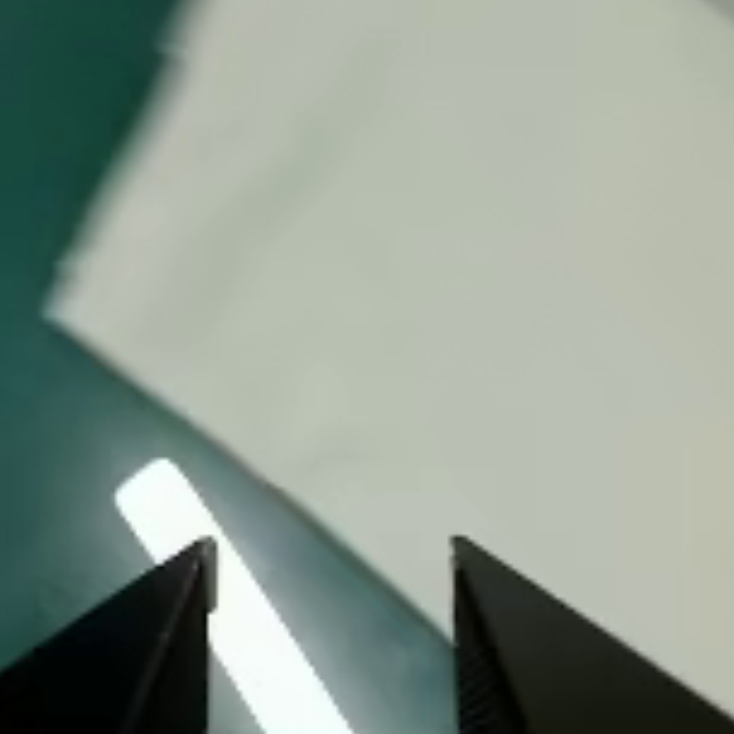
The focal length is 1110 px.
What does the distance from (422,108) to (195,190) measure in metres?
0.081

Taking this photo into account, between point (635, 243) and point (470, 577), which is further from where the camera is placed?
point (635, 243)

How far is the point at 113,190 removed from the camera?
1.223 feet

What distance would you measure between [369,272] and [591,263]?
0.075 metres

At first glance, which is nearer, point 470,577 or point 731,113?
point 470,577

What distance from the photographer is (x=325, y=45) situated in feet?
1.241

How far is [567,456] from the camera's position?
0.380 m

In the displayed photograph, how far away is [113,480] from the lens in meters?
0.371

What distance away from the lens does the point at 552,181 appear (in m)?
0.381

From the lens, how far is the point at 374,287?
1.237 ft

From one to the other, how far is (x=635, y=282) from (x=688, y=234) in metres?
0.023

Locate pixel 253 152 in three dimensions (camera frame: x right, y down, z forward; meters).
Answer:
(-0.039, -0.073, 0.376)

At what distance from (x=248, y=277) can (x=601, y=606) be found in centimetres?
16.3

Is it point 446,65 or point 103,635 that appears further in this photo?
point 446,65

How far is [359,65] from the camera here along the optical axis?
378mm

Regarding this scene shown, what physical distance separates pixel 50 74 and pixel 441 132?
0.135 meters

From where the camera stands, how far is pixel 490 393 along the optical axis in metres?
0.379

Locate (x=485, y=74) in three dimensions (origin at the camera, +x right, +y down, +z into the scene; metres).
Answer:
(0.039, -0.098, 0.380)

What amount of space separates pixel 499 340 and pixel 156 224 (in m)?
0.123

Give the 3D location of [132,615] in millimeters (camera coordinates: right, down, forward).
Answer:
(-28, 30, 132)

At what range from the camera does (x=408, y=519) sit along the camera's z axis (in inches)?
14.82
